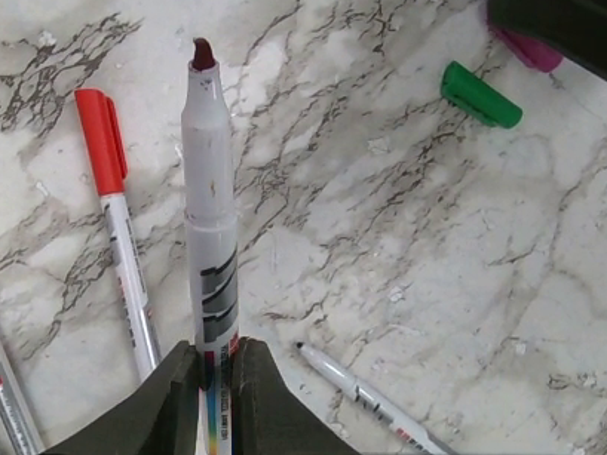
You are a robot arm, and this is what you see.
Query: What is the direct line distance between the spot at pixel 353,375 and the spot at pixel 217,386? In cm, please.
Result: It's about 13 centimeters.
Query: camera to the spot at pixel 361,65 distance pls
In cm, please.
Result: That's 27 centimeters.
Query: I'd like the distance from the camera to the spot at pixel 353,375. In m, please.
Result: That's 0.26 meters.
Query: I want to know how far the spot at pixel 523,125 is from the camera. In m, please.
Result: Around 0.30 meters.
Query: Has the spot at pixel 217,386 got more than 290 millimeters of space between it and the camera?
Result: No.
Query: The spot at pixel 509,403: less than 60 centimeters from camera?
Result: Yes.
